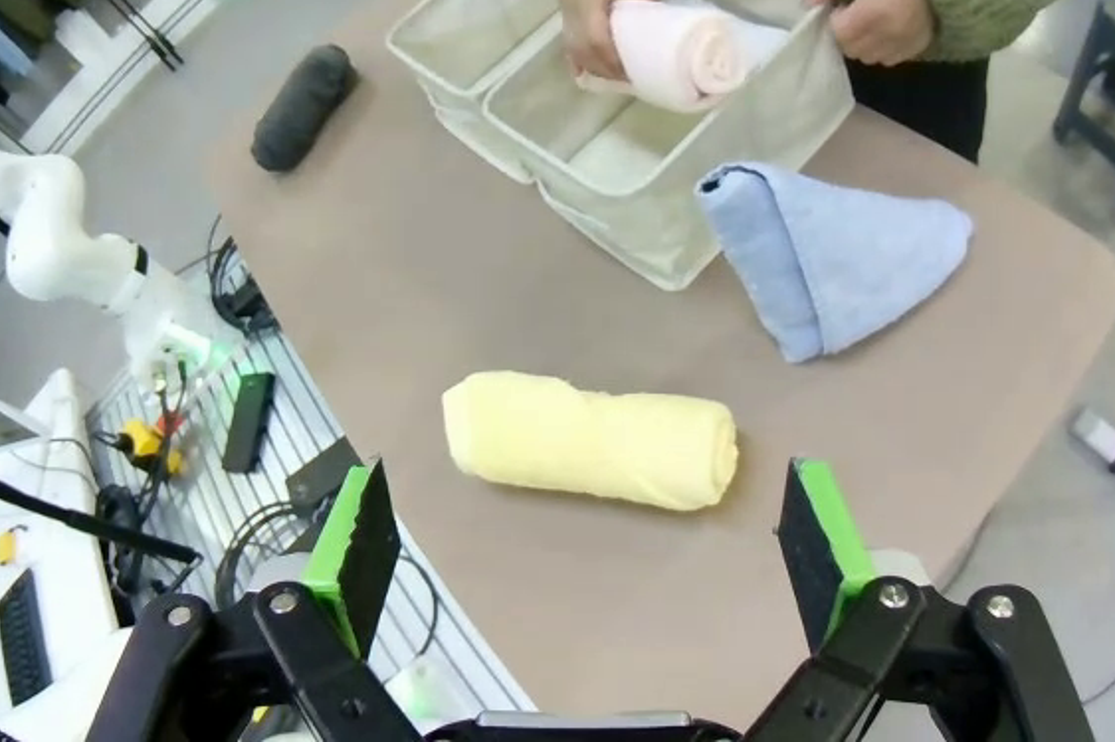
**Question:** For my lab report, what is the width of the yellow roll? Answer in a sentence.
**Answer:** I'd say 0.079 m.

